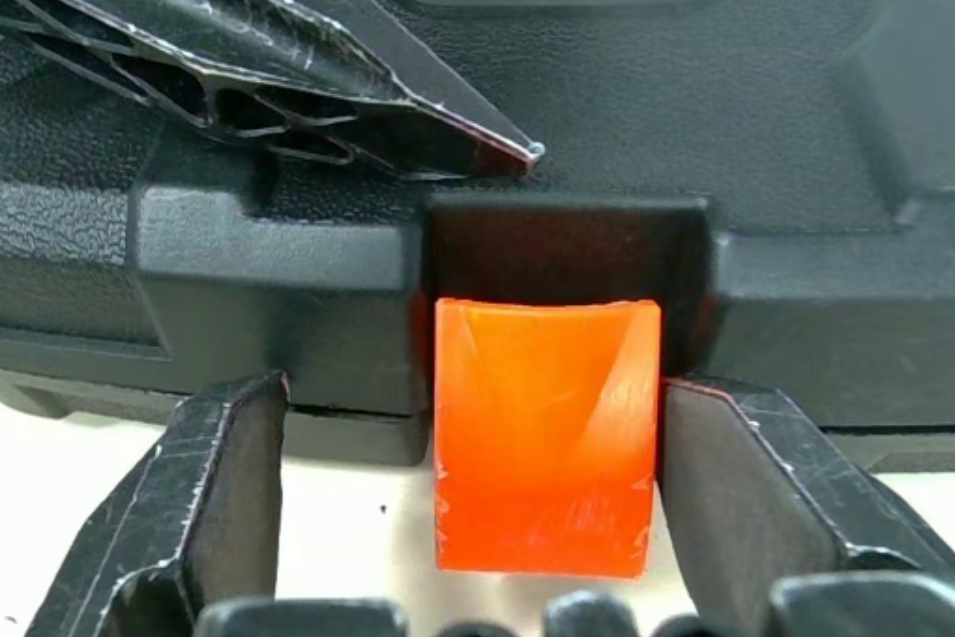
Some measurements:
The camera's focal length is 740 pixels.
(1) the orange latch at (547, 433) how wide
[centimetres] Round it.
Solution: 3
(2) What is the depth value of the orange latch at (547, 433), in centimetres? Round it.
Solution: 10
